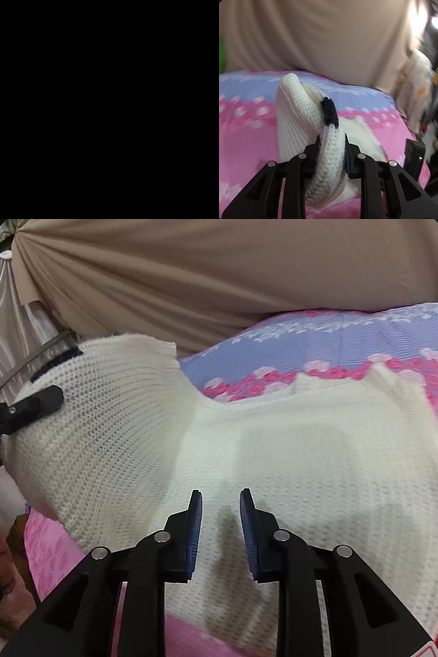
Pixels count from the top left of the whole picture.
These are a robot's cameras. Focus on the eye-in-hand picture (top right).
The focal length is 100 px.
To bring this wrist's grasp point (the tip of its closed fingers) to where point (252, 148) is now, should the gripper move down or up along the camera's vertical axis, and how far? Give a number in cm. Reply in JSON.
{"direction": "down", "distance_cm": 6.3}

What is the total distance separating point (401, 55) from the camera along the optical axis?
0.523 metres

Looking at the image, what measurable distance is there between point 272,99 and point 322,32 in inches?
14.76

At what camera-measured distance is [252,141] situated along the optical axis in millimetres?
208

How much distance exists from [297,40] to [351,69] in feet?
1.082

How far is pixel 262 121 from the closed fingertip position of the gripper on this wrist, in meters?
0.245

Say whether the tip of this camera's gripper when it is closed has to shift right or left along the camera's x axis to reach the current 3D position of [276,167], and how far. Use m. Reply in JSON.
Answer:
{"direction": "left", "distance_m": 0.044}

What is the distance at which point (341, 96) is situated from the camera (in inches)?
19.93

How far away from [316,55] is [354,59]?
0.662ft

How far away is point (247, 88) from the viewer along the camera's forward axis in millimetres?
321

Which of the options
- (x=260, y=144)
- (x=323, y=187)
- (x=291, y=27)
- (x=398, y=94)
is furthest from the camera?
(x=398, y=94)

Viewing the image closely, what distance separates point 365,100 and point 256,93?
1.730ft

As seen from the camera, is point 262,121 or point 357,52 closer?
point 262,121

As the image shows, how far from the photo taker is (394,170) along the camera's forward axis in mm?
51

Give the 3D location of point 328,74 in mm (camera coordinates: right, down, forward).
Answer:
(-1, -203, 577)

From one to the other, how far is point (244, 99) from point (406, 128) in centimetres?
83.7

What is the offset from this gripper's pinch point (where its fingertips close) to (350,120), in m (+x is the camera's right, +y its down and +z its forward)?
(0.078, 0.006, 0.244)

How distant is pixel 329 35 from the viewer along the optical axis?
16.21 inches

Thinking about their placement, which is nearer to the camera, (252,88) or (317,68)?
(252,88)

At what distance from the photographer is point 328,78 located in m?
0.600

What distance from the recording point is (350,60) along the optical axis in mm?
502

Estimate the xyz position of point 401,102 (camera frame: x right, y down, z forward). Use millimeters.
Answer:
(533, -53, 627)

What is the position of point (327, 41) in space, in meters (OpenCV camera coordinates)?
(-0.007, -0.334, 0.434)

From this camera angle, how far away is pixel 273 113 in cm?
30.5

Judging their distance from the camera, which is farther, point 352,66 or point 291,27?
point 352,66

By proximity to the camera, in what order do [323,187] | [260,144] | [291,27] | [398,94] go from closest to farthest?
[323,187], [260,144], [291,27], [398,94]
